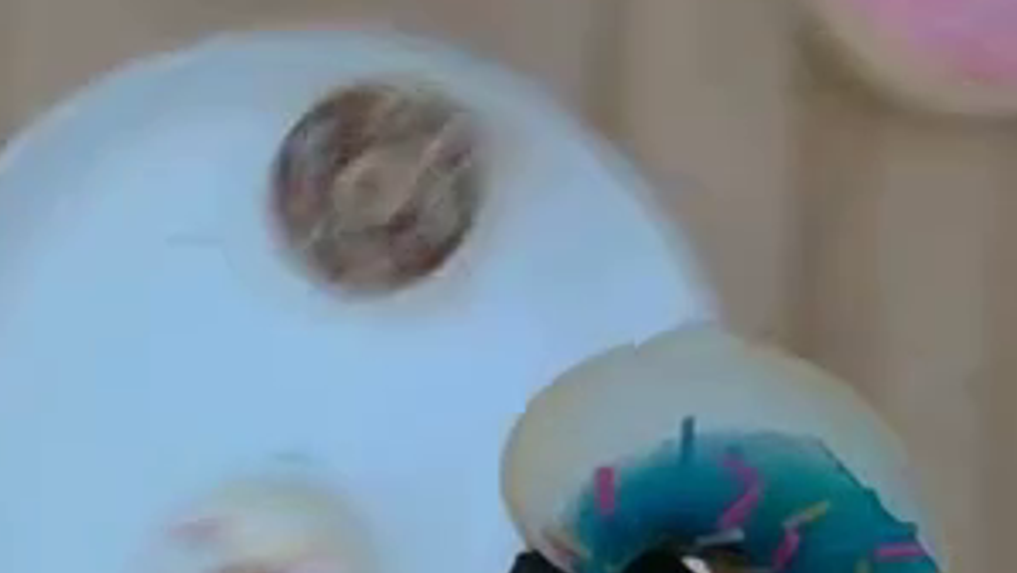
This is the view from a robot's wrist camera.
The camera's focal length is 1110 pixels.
> To keep the tiny blue donut near (762, 540) from colliding with the tiny brown donut near (373, 182), which sideways direction in the image should it not be moved, right or left?
left
> If an outpainting tool extended the scene outward past the tiny blue donut near (762, 540), away from the tiny brown donut near (373, 182), which border would grow, right or left?
right
> Is the round white plate near (66, 339) closer to the right or left edge of the photo?
left
